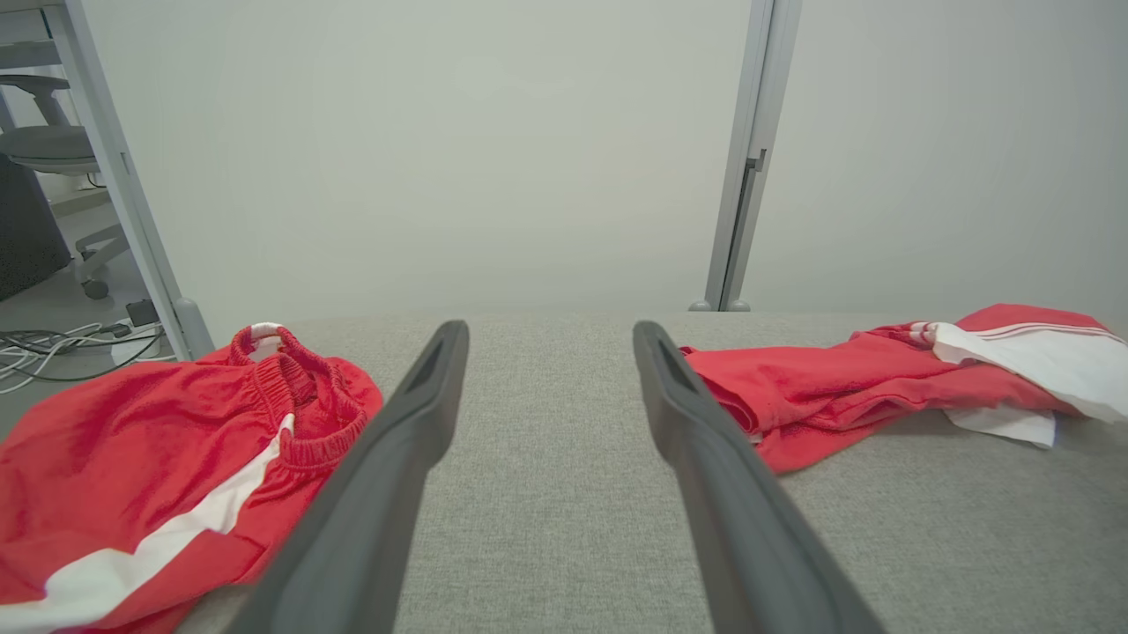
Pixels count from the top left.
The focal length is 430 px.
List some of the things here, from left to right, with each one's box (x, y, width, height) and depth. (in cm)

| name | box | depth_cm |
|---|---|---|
| red and white shirt | [0, 324, 382, 308] | 22.3 |
| black power adapter | [126, 299, 33, 29] | 116.1 |
| red and white shirt | [683, 305, 445, 167] | 28.7 |

